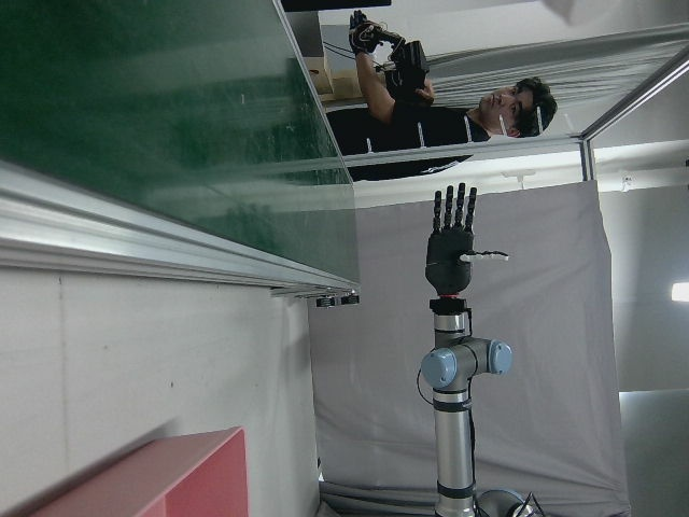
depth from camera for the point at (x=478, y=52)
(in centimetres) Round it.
261

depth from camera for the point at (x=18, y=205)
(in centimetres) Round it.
13

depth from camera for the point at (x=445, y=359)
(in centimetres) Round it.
105

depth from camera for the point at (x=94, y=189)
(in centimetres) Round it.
16

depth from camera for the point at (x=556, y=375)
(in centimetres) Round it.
152

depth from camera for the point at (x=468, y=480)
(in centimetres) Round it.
107

